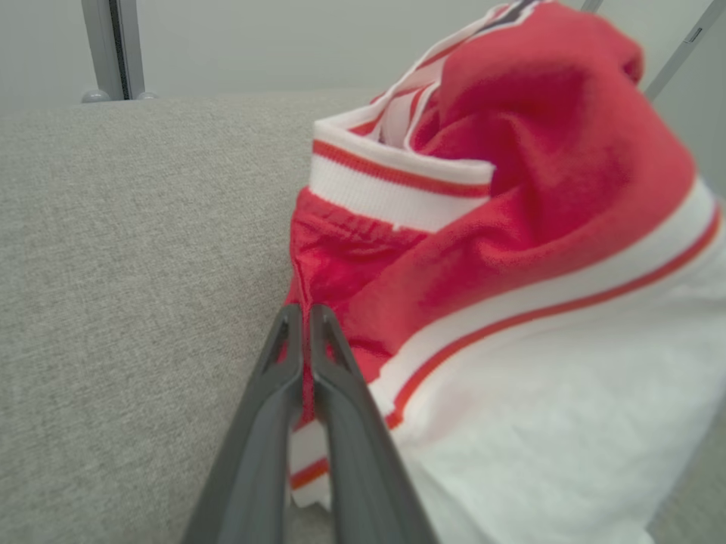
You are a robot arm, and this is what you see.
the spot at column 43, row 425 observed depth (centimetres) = 8.9
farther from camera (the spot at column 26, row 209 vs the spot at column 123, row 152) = spot at column 123, row 152
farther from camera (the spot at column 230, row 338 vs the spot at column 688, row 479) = spot at column 688, row 479
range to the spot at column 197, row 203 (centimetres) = 17.1
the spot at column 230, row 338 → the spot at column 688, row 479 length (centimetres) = 18.7
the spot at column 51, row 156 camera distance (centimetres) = 16.9
